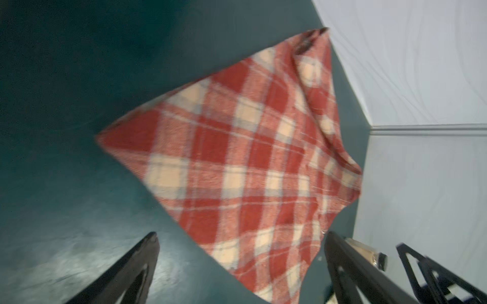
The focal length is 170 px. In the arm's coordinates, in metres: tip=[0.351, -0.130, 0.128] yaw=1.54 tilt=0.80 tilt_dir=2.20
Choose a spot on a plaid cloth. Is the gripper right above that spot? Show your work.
Plaid cloth: pixel (232, 147)
Going straight down, the gripper lands at: (172, 197)
Error right in the image ~ 0.081 m
Error up in the image ~ 0.050 m
Image right, in the arm's axes = (cos(yaw), sin(yaw)) = (cos(1.54), sin(1.54)) = (0.031, 1.000)
Image up, in the arm's axes = (-sin(yaw), cos(yaw)) = (-1.000, 0.031)
Move = error right * image right + error up * image up = 0.081 * (0.031, 1.000) + 0.050 * (-1.000, 0.031) = (-0.047, 0.083) m
New position = tip + move = (0.351, -0.130) + (-0.047, 0.083) = (0.304, -0.047) m
Length of the move = sqrt((-0.047)**2 + 0.083**2) = 0.095 m
Lined up (within 0.02 m)? 0.095 >= 0.02, so no
